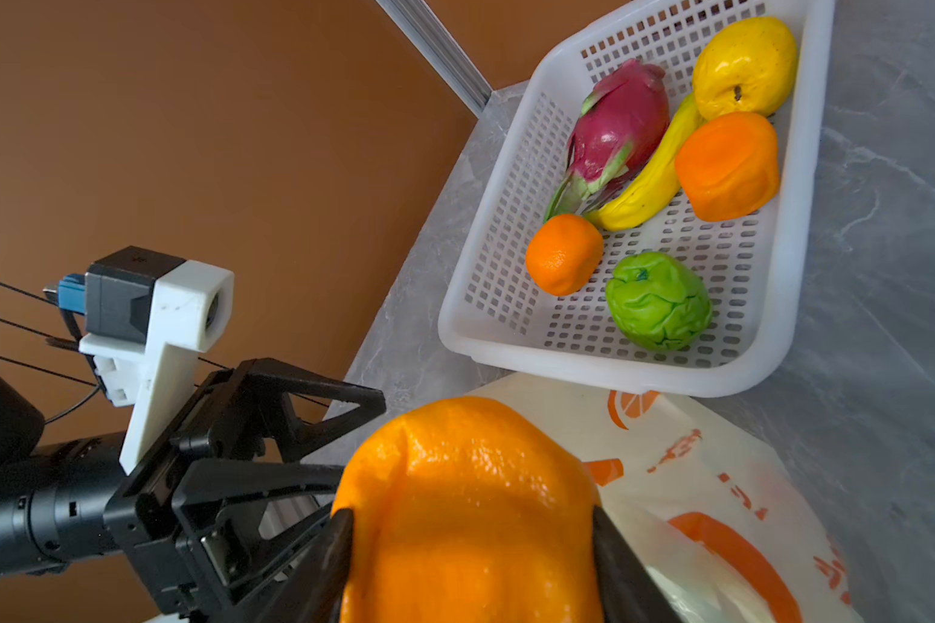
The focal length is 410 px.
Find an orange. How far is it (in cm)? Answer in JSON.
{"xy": [566, 248], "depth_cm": 36.5}
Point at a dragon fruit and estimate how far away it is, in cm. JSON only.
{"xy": [623, 119], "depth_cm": 37.3}
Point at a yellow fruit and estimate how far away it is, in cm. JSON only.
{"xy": [748, 64], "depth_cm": 31.7}
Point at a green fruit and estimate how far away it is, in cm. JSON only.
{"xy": [655, 293], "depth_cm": 28.3}
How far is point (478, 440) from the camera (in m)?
0.09
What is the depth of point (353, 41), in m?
0.65
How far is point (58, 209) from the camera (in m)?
0.48
